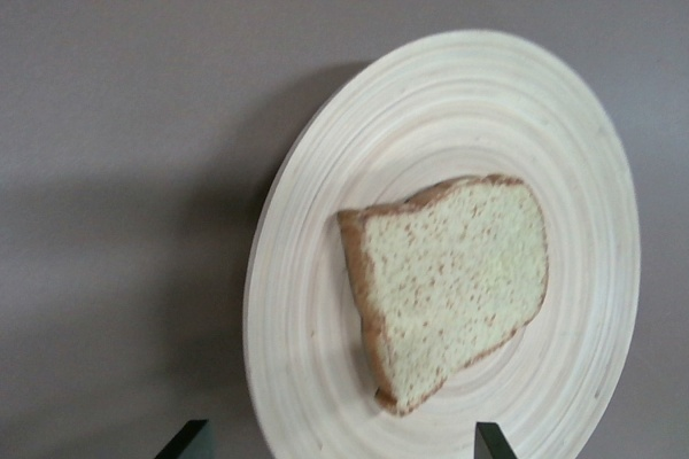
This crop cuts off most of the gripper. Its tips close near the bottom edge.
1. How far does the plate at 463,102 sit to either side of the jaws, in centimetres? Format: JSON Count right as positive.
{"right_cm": 6.2}
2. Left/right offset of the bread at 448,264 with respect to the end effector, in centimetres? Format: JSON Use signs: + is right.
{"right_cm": 5.4}
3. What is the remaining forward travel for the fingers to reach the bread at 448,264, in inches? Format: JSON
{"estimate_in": 3.7}
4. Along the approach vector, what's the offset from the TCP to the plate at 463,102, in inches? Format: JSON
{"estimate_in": 4.0}
